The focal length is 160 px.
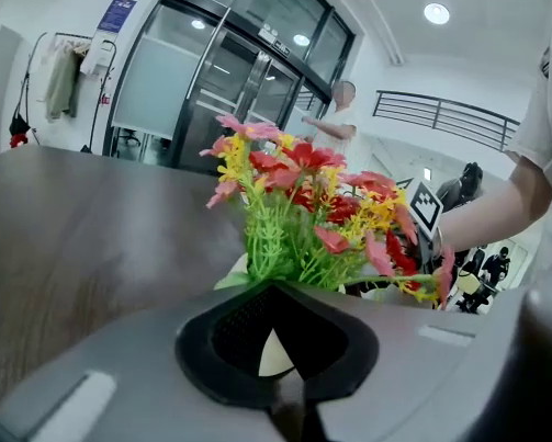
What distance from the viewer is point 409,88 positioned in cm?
246.6

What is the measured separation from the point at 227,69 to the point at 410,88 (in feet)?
13.158

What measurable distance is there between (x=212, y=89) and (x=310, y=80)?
175.1 cm

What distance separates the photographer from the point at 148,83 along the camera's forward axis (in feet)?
4.195

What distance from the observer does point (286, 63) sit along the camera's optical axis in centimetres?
195.6

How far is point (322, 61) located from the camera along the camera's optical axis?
7.607 ft

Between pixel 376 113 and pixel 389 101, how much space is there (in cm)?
43.5

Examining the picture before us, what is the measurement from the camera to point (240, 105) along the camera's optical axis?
2065 millimetres

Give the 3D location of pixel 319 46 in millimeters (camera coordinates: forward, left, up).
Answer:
(2094, -874, 3289)

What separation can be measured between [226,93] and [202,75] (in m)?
0.424

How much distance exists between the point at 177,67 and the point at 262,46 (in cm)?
128.6

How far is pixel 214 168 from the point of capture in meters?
2.393

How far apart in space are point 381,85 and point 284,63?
2852 mm

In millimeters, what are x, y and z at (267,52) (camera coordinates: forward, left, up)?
(1738, 124, 2516)

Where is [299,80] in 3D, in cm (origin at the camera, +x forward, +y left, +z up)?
(223.5, -41.1, 238.9)

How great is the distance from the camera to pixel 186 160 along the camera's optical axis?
2093mm

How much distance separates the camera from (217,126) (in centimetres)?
207.0

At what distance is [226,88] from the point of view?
1818 millimetres
